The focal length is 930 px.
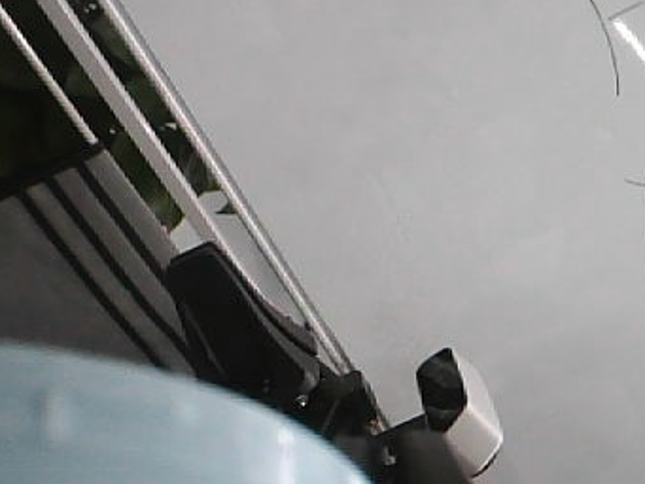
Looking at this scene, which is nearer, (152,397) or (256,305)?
(152,397)

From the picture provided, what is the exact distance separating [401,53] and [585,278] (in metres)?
0.402

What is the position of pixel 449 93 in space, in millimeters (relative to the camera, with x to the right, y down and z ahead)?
(143, -168, 1051)

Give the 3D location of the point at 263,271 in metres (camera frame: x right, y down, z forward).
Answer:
(-0.073, 0.037, 1.179)

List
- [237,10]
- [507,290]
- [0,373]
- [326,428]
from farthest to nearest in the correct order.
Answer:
[507,290] > [237,10] > [326,428] > [0,373]

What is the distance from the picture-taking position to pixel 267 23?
100.3 cm

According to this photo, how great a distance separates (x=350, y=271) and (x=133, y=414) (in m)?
1.111

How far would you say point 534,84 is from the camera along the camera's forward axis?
1049 mm

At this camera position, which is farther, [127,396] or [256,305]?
[256,305]

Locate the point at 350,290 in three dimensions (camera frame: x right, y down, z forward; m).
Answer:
(0.036, 0.062, 1.194)

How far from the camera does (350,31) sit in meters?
1.009

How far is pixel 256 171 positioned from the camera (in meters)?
1.097

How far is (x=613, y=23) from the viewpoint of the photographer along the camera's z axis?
1015 mm

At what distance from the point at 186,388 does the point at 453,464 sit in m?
0.043

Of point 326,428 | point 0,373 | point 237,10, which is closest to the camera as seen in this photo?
point 0,373

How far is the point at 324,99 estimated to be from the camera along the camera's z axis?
41.37 inches

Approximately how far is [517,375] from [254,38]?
595mm

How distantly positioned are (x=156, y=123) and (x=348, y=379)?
2.358 ft

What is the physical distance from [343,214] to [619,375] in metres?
0.480

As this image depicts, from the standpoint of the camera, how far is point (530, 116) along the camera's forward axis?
107.0 centimetres

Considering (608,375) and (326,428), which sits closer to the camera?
(326,428)

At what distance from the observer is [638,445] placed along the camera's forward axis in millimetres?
1371

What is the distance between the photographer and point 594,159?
3.624ft
